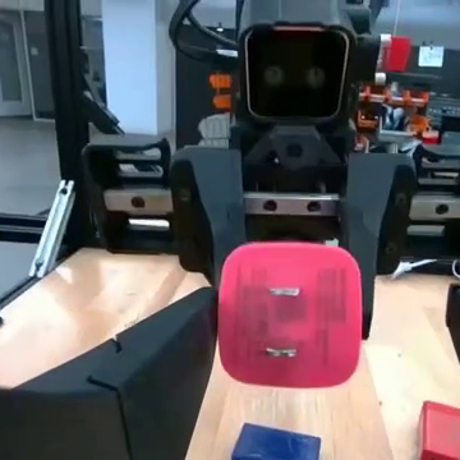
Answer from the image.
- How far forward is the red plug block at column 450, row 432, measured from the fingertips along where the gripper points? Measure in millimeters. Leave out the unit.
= 146
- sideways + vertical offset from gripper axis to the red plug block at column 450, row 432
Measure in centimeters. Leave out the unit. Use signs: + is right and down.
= (11.1, 19.8)
